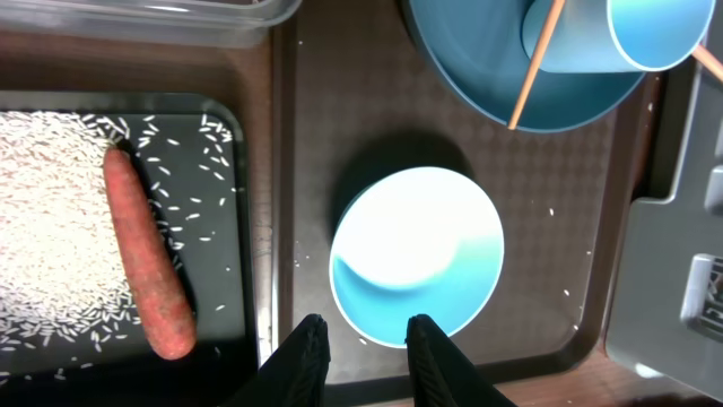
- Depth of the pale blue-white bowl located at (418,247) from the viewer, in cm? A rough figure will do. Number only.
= 28
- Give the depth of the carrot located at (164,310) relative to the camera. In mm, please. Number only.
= 216
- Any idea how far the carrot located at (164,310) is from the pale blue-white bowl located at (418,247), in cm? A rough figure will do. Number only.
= 17
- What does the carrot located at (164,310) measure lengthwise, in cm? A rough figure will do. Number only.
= 13
